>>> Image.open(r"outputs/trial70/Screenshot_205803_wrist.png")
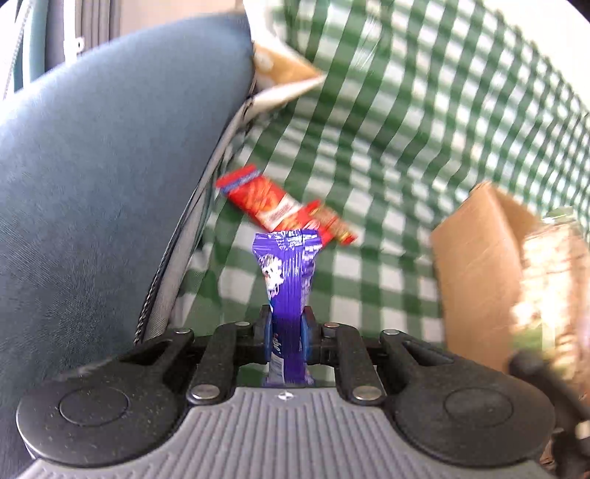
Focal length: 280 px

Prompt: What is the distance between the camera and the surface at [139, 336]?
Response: 177 millimeters

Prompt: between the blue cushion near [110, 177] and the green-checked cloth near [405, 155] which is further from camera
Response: The green-checked cloth

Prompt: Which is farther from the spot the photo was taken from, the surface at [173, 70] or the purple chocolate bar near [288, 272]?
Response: The surface at [173, 70]

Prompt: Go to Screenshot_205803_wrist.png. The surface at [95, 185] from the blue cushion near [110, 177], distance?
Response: 11 millimeters

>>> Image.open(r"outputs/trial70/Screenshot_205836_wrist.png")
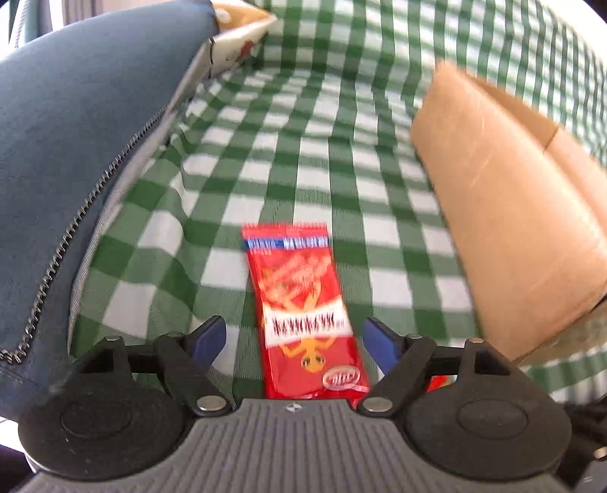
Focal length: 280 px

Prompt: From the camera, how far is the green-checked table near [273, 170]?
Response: 274 millimeters

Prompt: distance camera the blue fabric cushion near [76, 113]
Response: 134 millimeters

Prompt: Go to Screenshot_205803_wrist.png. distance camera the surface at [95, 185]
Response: 113 millimeters

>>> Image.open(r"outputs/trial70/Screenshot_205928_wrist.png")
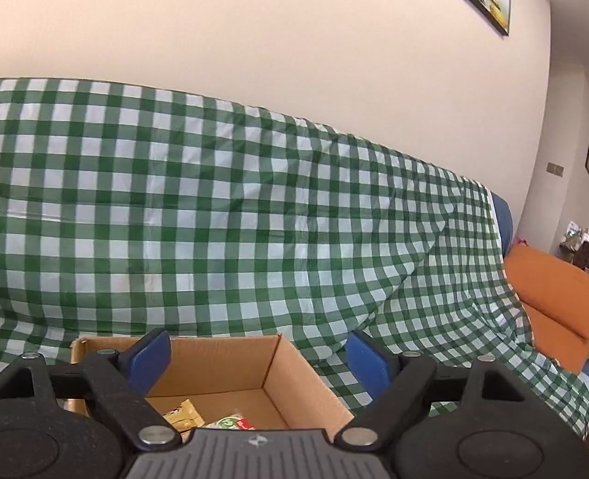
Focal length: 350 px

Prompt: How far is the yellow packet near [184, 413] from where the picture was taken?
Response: 363 millimeters

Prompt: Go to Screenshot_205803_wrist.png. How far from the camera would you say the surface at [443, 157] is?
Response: 447 millimeters

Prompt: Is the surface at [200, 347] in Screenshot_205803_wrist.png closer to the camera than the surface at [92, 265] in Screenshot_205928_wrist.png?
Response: Yep

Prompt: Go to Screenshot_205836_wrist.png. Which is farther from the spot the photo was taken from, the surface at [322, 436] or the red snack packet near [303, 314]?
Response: The red snack packet near [303, 314]

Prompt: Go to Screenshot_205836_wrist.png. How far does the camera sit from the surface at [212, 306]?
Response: 176 millimeters

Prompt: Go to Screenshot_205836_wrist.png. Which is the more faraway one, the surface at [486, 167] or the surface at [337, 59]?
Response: The surface at [337, 59]

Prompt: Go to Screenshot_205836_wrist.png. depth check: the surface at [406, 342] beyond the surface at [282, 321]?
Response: Nope

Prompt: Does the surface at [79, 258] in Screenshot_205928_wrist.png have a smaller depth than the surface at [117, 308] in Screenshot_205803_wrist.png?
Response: Nope

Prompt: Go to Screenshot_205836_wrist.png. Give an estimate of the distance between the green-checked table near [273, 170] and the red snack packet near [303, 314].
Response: 162 millimeters

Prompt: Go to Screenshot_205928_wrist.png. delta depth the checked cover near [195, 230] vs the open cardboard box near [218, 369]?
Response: 172 millimeters

